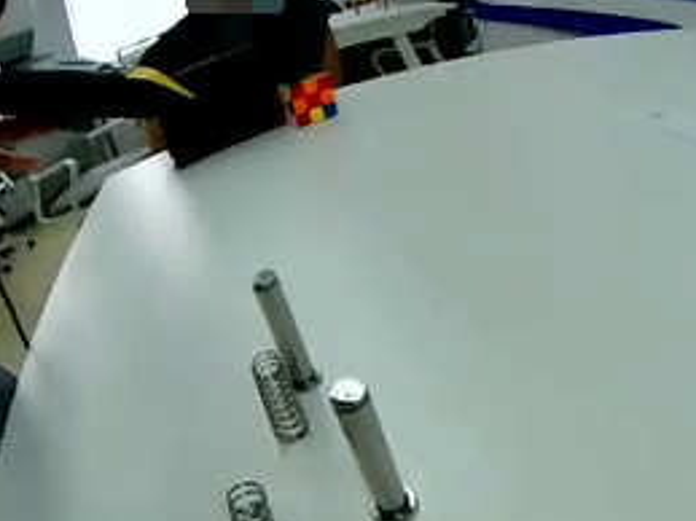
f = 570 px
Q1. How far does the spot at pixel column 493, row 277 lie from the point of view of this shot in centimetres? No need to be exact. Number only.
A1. 29

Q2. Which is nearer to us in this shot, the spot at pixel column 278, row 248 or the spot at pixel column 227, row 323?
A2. spot at pixel column 227, row 323

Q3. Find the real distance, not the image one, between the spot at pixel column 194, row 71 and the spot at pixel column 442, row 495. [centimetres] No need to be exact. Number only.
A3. 60

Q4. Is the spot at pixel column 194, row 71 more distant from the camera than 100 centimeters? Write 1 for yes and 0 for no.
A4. 0

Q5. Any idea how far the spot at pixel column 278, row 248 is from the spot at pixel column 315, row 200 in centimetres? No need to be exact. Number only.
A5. 8

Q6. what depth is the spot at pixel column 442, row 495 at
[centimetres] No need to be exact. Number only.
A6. 18

